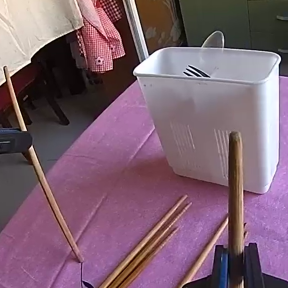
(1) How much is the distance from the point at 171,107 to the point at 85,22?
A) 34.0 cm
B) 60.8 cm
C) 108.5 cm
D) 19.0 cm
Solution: C
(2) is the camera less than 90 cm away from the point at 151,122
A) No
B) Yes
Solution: B
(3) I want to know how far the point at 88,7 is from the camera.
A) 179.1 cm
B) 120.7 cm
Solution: B
